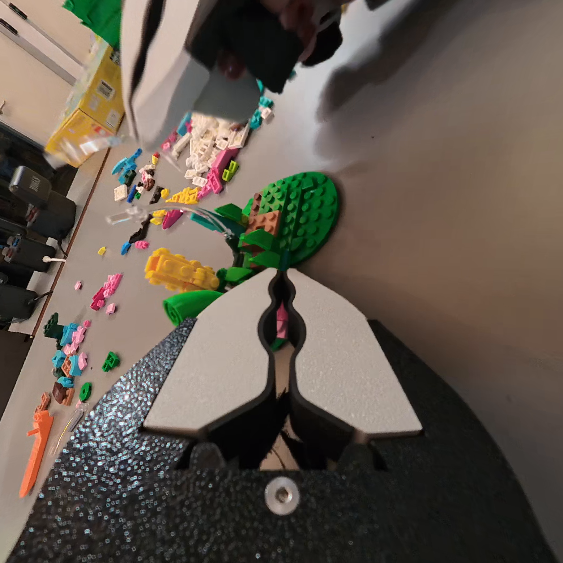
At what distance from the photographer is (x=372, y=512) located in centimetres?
4.6

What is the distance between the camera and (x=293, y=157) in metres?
0.20

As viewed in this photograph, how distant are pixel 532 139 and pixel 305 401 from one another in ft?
0.43

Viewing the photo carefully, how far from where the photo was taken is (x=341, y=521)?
4.5 centimetres

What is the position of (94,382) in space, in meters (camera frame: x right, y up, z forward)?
(-0.170, -0.093, 0.261)

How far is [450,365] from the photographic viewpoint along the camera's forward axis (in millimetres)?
104

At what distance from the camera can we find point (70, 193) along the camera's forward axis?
596 mm

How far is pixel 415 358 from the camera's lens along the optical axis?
0.08 metres

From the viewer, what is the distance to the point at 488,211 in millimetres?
116

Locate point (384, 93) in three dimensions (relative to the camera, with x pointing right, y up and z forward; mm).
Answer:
(59, 107, 171)

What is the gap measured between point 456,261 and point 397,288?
0.02m

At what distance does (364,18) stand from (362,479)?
0.27 m

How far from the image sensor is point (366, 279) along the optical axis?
0.448ft

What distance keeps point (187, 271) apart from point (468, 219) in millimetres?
123

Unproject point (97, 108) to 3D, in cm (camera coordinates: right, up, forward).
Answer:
(-31.3, 29.3, 50.9)

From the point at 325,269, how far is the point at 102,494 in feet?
0.41

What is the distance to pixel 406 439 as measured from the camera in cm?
6.1

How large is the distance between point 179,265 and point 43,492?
98 mm
